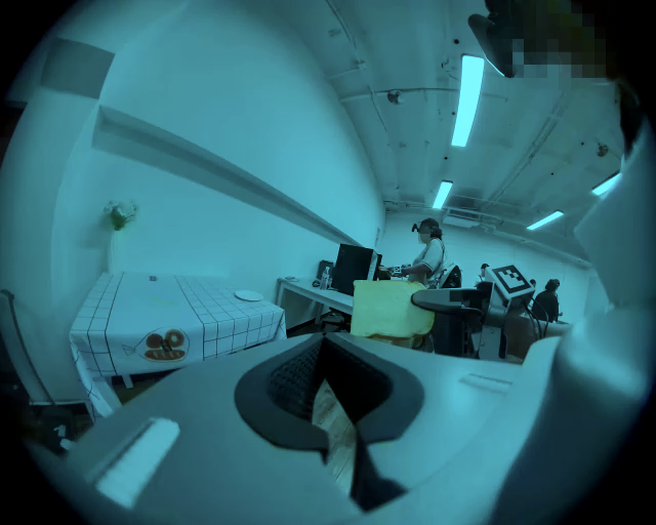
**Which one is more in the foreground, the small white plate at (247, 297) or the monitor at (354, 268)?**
The small white plate.

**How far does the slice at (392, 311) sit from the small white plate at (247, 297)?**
74 centimetres.

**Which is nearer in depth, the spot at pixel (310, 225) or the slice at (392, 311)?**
The slice at (392, 311).

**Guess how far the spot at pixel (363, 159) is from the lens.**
237 centimetres.

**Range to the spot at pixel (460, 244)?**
371 centimetres.

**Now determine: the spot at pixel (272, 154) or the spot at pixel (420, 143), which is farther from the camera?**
The spot at pixel (420, 143).

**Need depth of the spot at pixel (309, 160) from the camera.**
127 centimetres.

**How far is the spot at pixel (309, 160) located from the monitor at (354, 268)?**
109 centimetres.

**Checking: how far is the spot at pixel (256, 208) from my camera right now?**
111 centimetres.

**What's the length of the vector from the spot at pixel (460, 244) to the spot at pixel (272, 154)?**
519 centimetres.

